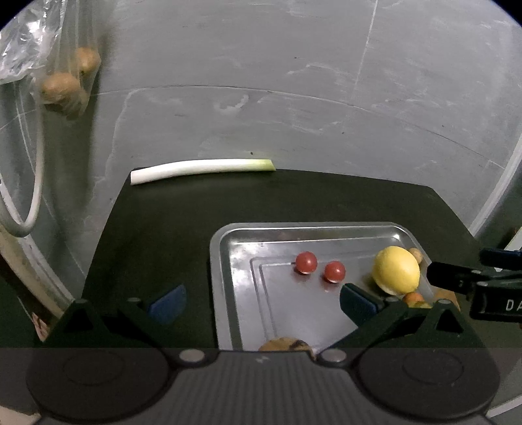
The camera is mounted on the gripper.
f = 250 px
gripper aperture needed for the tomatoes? Roughly 0.024m.
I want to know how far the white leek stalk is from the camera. Roughly 0.369m.
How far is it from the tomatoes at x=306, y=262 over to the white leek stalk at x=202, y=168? Roughly 0.219m.
